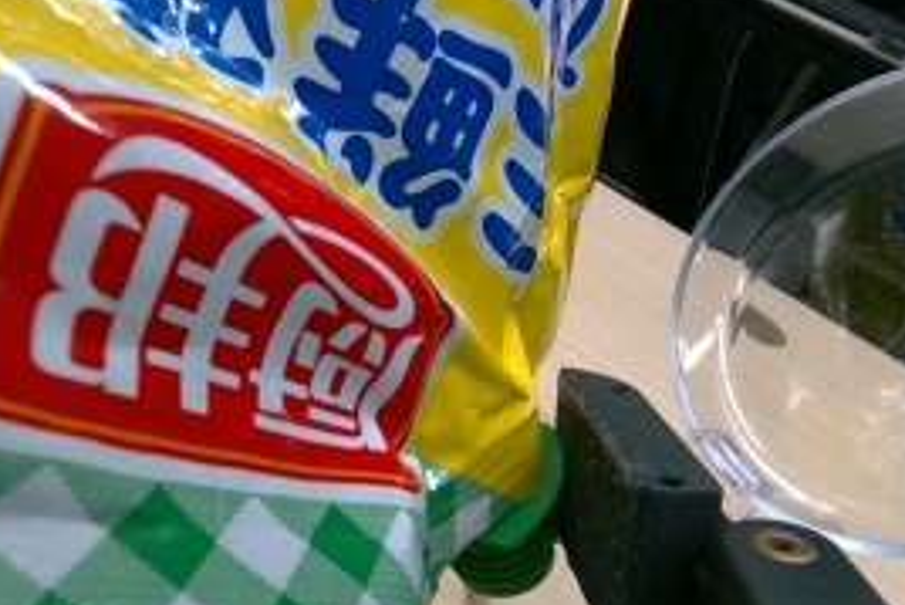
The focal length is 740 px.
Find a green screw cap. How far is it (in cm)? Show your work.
Position in the image: (504, 562)
Edge pixels: (485, 592), (562, 473)
Span in the image = √((562 − 485)² + (592 − 473)²) = 142 px
Real span ≈ 2.0 cm
Distance = focal length × real span / span in the image = 740 × 2.0 / 142 = 10.4 cm
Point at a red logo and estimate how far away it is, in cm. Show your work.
Position in the image: (207, 322)
Edge pixels: (170, 454), (249, 143)
Span in the image = √((249 − 170)² + (454 − 143)²) = 321 px
Real span ≈ 2.6 cm
Distance = focal length × real span / span in the image = 740 × 2.6 / 321 = 6.0 cm
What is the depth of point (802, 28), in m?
1.246
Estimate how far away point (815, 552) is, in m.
0.074
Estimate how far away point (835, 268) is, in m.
0.142
